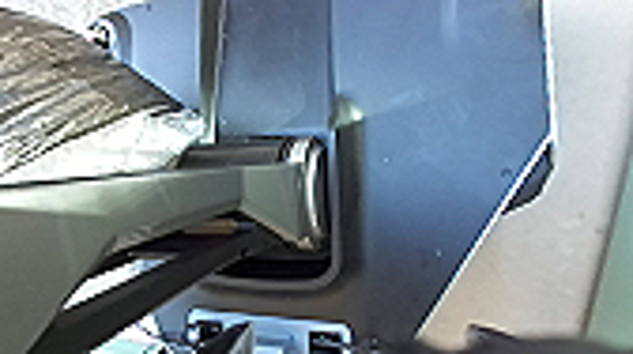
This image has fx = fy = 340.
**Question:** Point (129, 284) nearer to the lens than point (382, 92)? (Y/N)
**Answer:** Y

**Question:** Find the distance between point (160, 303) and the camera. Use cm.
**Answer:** 19.1 cm

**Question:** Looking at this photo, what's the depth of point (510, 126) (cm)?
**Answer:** 36.0 cm

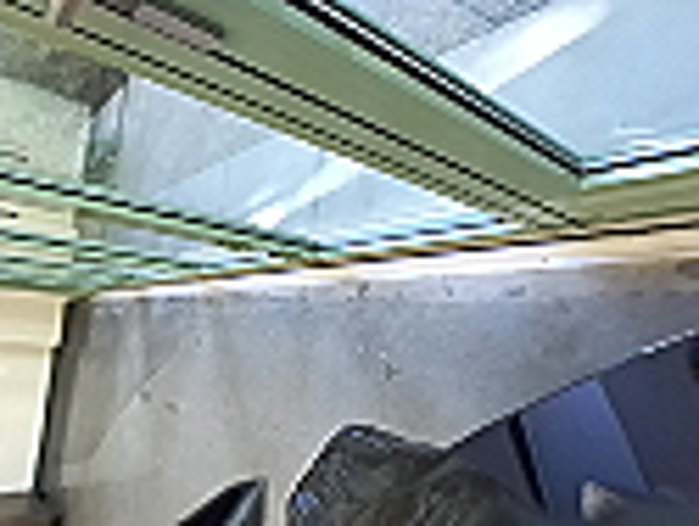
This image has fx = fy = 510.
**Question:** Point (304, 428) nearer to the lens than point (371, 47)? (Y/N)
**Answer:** N

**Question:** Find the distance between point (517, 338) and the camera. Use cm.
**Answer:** 121.8 cm

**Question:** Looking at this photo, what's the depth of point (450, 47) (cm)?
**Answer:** 156.4 cm

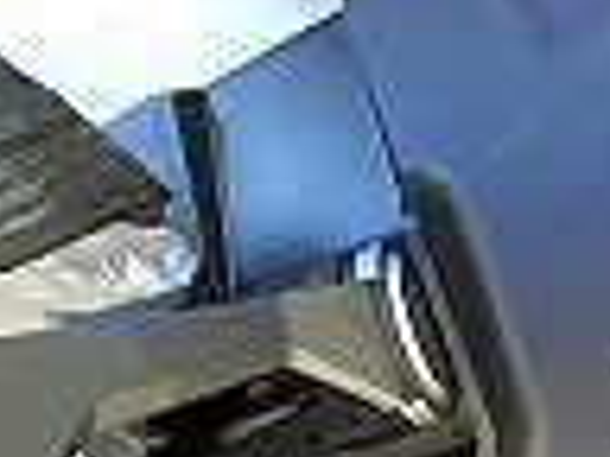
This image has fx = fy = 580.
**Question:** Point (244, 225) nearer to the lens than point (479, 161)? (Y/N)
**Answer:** N

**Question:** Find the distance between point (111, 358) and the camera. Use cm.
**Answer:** 18.5 cm

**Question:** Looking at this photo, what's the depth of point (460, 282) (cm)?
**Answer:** 39.9 cm

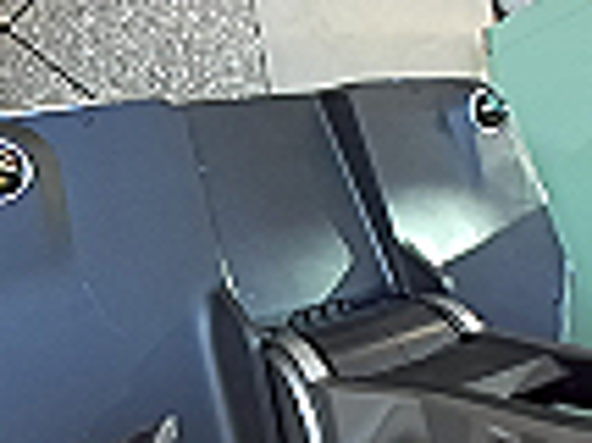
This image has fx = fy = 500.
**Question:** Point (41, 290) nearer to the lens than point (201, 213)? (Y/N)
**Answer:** Y

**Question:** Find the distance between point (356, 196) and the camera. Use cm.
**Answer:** 57.2 cm

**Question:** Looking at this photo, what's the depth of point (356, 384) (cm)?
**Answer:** 33.9 cm

